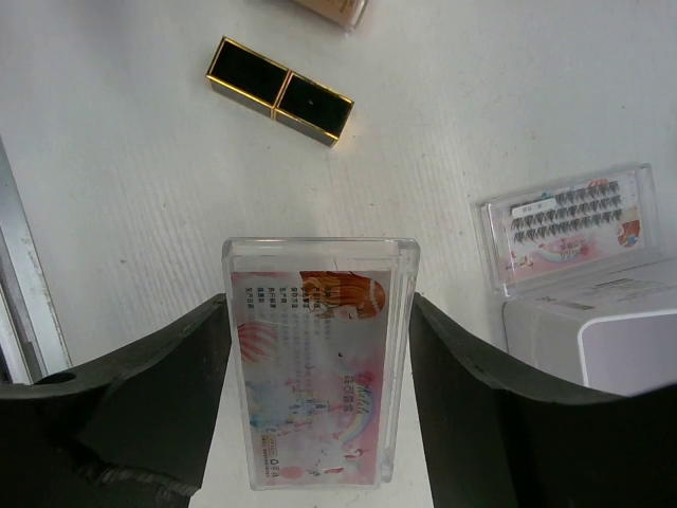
I need to know which is nearer the camera, point (507, 468) or point (606, 290).

Point (507, 468).

I need to know which is nearer the camera, point (166, 388) or point (15, 367).

Point (166, 388).

How far is point (331, 53) from me, looking through this camera? A rough figure will do. Spell it out.

Twenty-four centimetres.

Let me know the depth of point (219, 109). A rough figure will do. Spell it out.

Twenty-three centimetres.

Estimate the camera's range to point (528, 73). A rough figure will do. Spell it out.

Twenty-six centimetres.

